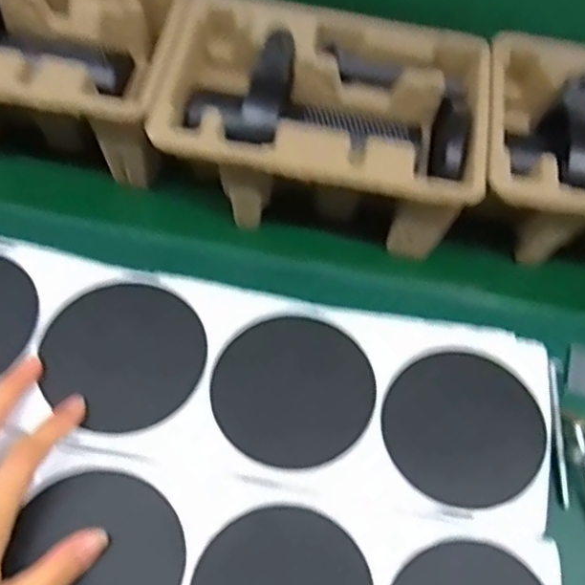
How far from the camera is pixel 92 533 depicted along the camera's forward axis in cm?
32.9

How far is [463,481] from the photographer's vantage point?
0.359 metres

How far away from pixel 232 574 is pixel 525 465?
0.173 meters

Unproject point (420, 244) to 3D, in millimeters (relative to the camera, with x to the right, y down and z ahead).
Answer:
(99, -37, 499)

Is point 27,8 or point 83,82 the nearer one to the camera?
point 83,82

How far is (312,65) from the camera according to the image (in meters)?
0.474

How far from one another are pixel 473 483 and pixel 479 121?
0.242 m

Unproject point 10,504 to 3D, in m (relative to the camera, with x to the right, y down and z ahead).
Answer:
(-0.139, 0.104, 0.316)

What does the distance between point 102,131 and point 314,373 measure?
0.769ft

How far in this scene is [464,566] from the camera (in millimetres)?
342

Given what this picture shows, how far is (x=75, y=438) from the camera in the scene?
35.0cm

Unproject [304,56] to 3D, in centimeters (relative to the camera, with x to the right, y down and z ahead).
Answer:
(0.9, -17.2, 47.2)

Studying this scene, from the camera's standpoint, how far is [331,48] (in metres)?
0.475

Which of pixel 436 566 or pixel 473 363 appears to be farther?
pixel 473 363

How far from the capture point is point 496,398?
14.92 inches

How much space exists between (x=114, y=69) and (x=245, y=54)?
9.9cm

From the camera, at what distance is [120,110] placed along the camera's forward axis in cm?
43.8

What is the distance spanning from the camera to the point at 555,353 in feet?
1.569

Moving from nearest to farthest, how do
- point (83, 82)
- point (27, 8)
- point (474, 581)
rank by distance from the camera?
1. point (474, 581)
2. point (83, 82)
3. point (27, 8)

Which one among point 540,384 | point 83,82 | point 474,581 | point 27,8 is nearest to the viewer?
point 474,581

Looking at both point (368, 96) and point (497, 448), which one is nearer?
point (497, 448)

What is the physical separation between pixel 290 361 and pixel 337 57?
0.237 metres

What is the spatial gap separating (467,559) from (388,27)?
36.6cm
